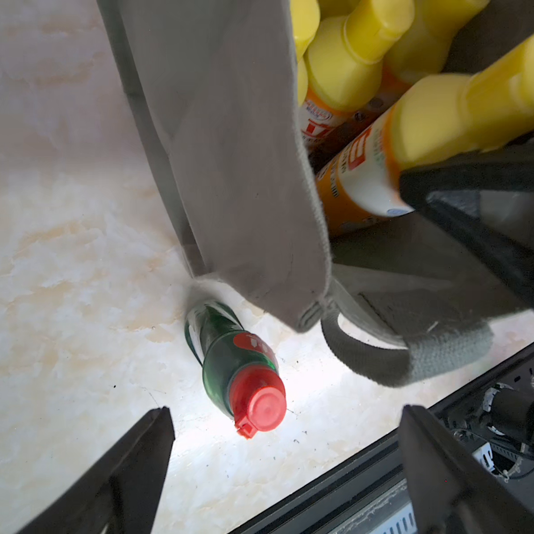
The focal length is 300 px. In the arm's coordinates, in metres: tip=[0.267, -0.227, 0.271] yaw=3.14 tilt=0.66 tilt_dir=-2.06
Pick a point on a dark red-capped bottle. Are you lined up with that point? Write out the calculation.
Dark red-capped bottle: at (238, 370)
Where the gripper would land if lowered vertically: (235, 367)
Error right in the picture ≈ 0.001 m
Error up in the picture ≈ -0.002 m
Picture right, in the arm's axes = (cos(yaw), sin(yaw)) = (cos(3.14), sin(3.14)) = (-1.000, 0.002)
Picture up, in the arm's axes = (-sin(yaw), cos(yaw)) = (-0.002, -1.000)
Move = error right × picture right + error up × picture up = 0.001 × (-1.000, 0.002) + (-0.002) × (-0.002, -1.000) = (-0.001, 0.002) m
New position = tip + move = (0.267, -0.227) + (-0.001, 0.002) = (0.266, -0.225) m
Length of the move = √((-0.001)² + 0.002²) = 0.002 m
Lined up (within 0.02 m)? 0.002 < 0.02, so yes
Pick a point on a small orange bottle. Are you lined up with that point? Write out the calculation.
Small orange bottle: at (468, 101)
Where the gripper would land if lowered vertically: (235, 367)
Error right in the picture ≈ 0.075 m
Error up in the picture ≈ 0.110 m
Picture right, in the arm's axes = (cos(yaw), sin(yaw)) = (cos(3.14), sin(3.14)) = (-1.000, 0.002)
Picture up, in the arm's axes = (-sin(yaw), cos(yaw)) = (-0.002, -1.000)
Move = error right × picture right + error up × picture up = 0.075 × (-1.000, 0.002) + 0.110 × (-0.002, -1.000) = (-0.075, -0.110) m
New position = tip + move = (0.267, -0.227) + (-0.075, -0.110) = (0.192, -0.337) m
Length of the move = √((-0.075)² + (-0.110)²) = 0.133 m
Lined up (within 0.02 m)? 0.133 ≥ 0.02, so no
